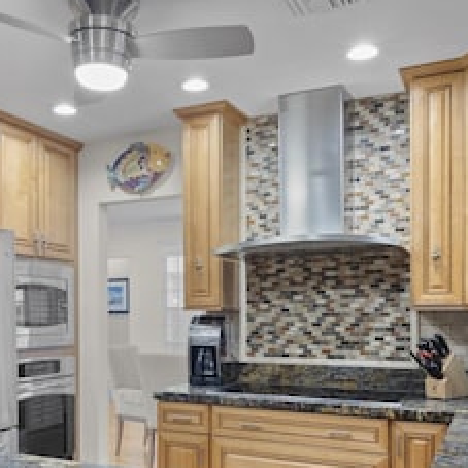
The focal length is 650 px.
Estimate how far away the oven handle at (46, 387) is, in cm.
374.6
